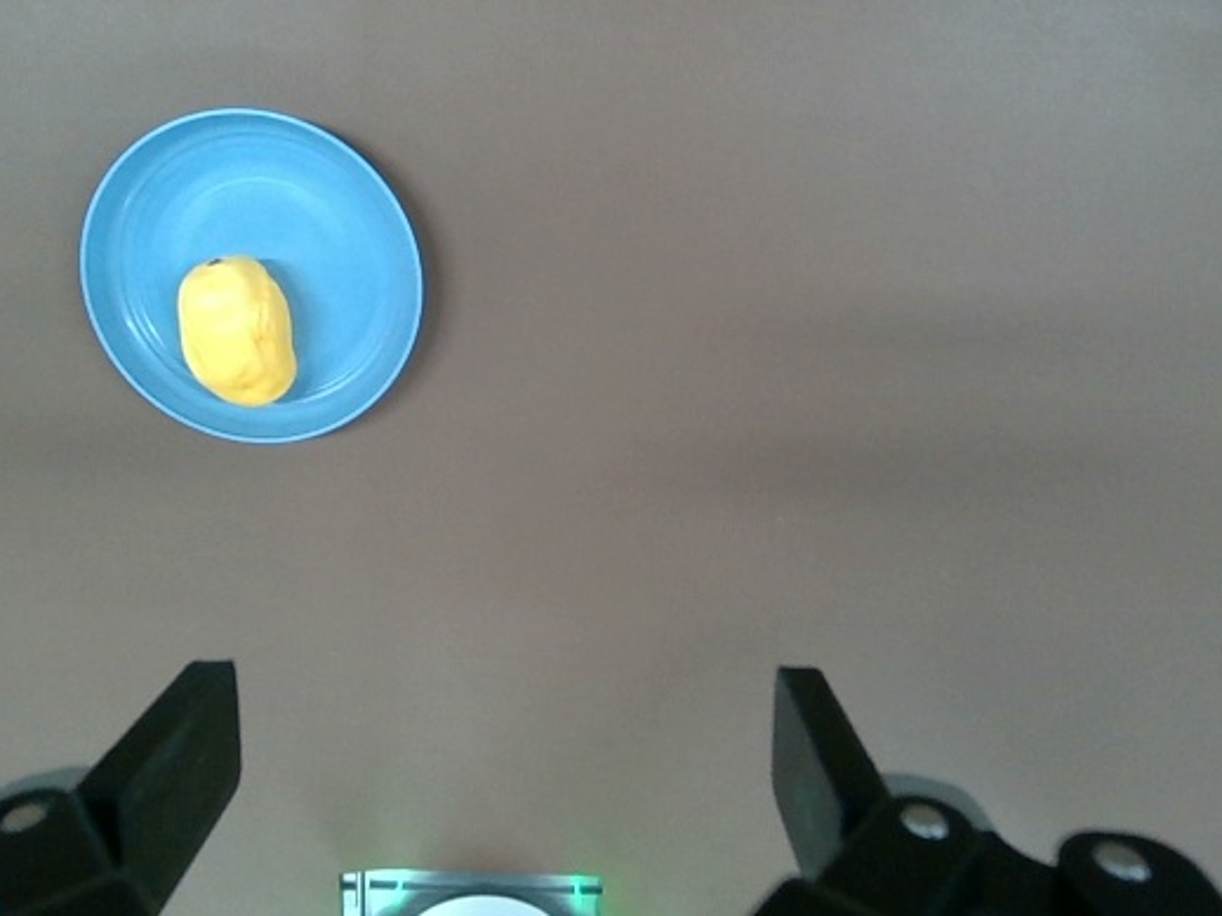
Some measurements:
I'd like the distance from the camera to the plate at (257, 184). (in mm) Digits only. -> 532
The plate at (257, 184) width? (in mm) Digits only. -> 199
